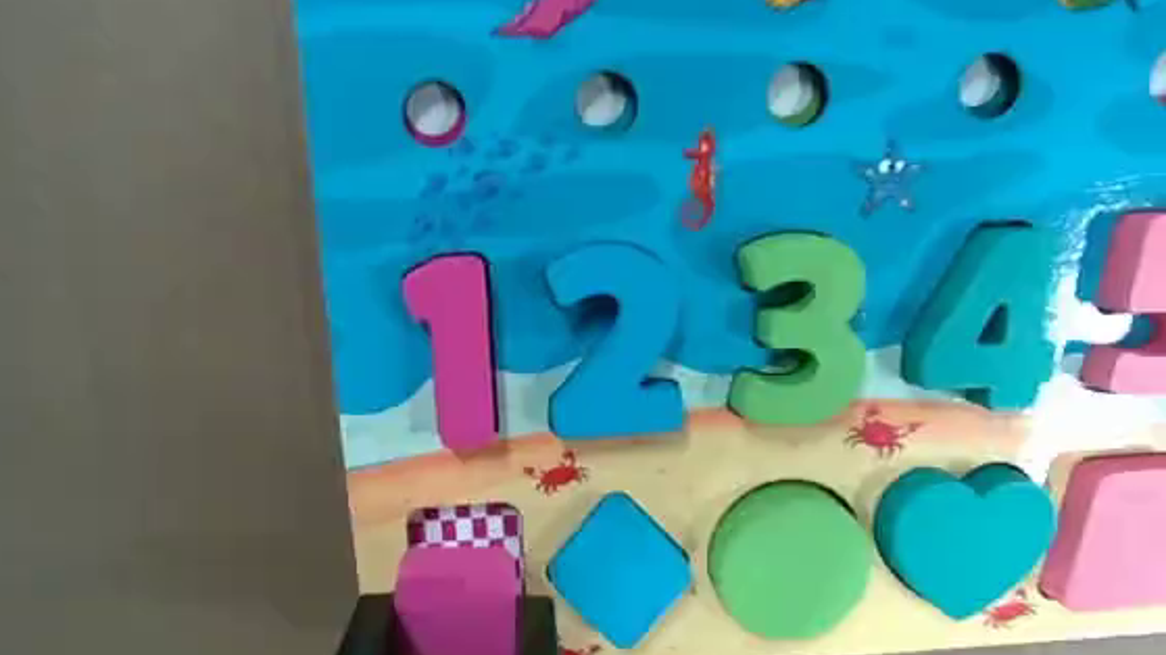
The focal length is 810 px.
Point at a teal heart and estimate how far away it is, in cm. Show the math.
Position in the image: (960, 541)
Opposite edges: (905, 584), (1019, 471)
Size in the image = sqrt((1019 - 905)**2 + (584 - 471)**2) = 161 px
Actual size ~ 3.5 cm
Distance from the camera = focal length * actual size / size in the image = 810 * 3.5 / 161 = 17.6 cm
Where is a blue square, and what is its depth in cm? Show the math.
Position in the image: (620, 572)
Opposite edges: (576, 530), (664, 610)
Size in the image = sqrt((664 - 576)**2 + (610 - 530)**2) = 119 px
Actual size ~ 2.7 cm
Distance from the camera = focal length * actual size / size in the image = 810 * 2.7 / 119 = 18.4 cm
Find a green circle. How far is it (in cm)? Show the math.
Position in the image: (787, 553)
Opposite edges: (733, 505), (844, 615)
Size in the image = sqrt((844 - 733)**2 + (615 - 505)**2) = 156 px
Actual size ~ 3.6 cm
Distance from the camera = focal length * actual size / size in the image = 810 * 3.6 / 156 = 18.7 cm
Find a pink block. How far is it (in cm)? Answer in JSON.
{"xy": [459, 595], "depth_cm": 14.7}
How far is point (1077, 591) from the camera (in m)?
0.181
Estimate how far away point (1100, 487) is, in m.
0.175
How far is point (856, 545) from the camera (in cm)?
17.6
